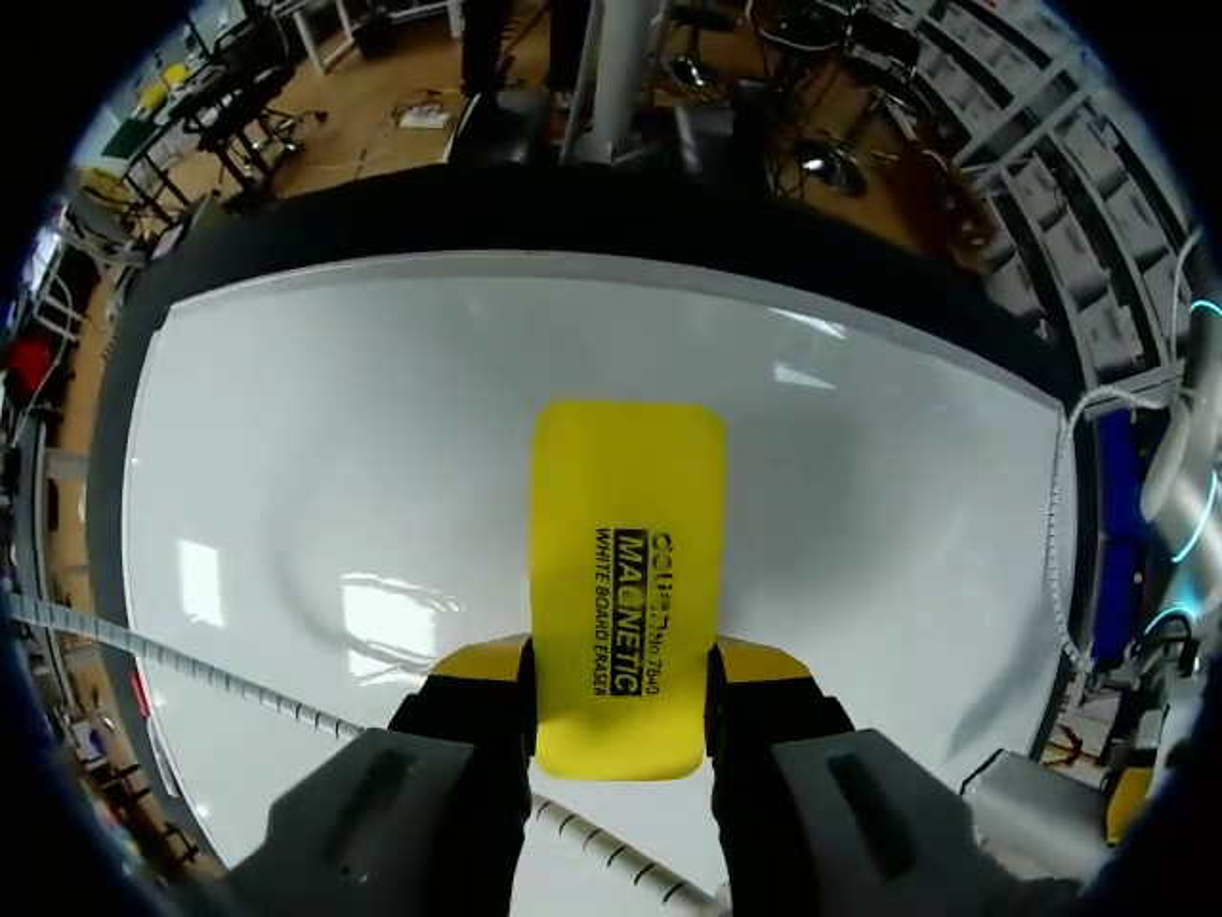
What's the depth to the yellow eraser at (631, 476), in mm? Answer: Close to 91mm.
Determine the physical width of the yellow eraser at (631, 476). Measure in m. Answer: It's about 0.044m across.
